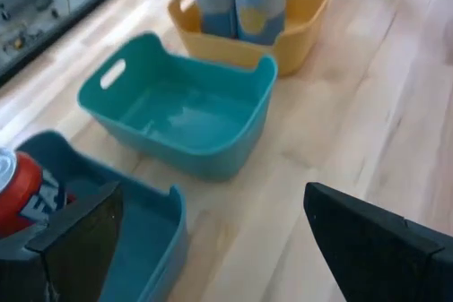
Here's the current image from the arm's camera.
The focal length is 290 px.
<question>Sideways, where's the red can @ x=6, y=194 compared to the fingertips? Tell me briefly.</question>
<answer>From here, 14.6 centimeters to the left.</answer>
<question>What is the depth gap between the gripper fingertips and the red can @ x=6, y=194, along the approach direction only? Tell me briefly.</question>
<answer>9.1 centimeters or so.</answer>
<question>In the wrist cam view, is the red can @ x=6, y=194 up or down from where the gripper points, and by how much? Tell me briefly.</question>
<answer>A correction of 5.3 centimeters down.</answer>
